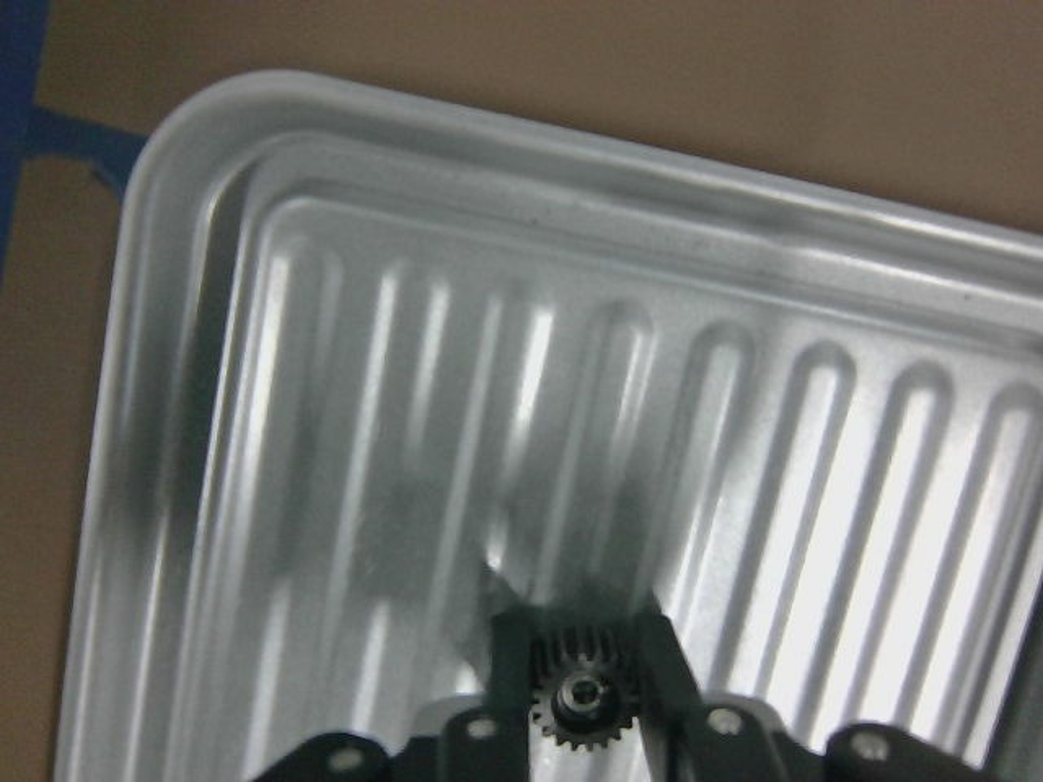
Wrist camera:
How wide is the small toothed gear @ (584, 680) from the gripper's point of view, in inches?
0.7 in
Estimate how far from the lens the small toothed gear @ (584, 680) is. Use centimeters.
14.2 cm
